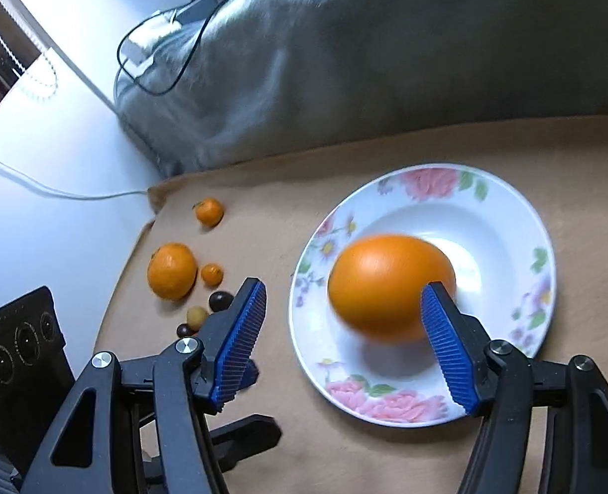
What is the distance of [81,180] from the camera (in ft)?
1.373

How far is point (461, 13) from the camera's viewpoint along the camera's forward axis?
0.135 meters

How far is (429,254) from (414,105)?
141 mm

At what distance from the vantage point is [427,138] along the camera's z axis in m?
0.239

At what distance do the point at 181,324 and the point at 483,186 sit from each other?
1.052 feet

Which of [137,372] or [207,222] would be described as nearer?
[137,372]

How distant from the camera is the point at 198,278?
1.199ft

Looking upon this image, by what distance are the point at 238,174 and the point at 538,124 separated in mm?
360

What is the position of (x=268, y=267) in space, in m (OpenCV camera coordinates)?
(-0.035, 0.021, 0.302)

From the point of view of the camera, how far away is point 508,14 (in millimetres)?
120

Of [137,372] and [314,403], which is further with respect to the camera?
[314,403]

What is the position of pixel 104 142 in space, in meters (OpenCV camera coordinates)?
(-0.363, -0.168, 0.440)

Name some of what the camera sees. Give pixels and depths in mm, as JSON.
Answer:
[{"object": "plate", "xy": [545, 251], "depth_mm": 132}, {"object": "orange", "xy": [383, 282], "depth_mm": 147}]

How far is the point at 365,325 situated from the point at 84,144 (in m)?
0.530

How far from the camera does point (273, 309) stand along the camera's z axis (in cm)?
27.3

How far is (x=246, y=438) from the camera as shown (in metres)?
0.107

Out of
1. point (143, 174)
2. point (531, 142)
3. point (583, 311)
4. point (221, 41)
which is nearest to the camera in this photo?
point (583, 311)

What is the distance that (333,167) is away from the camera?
30.5 cm
